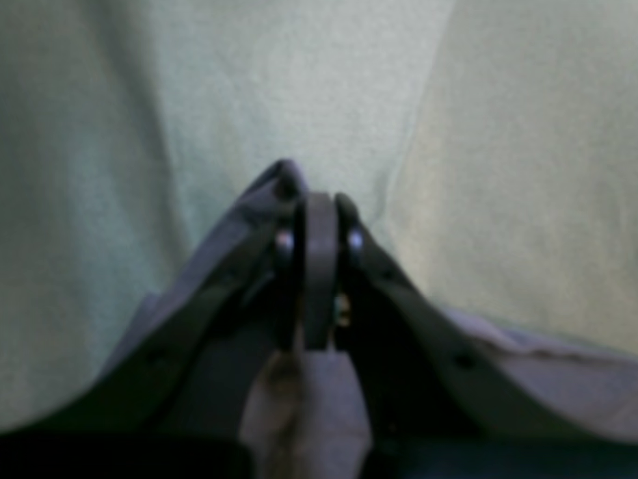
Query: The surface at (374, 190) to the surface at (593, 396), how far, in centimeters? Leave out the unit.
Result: 14.0
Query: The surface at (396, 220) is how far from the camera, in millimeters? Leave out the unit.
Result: 157
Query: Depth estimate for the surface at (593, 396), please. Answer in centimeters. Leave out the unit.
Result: 17.3
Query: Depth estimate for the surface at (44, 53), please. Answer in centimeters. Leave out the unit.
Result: 13.0
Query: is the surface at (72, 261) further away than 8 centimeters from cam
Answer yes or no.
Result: Yes.
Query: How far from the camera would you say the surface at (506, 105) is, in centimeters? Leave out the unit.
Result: 16.7
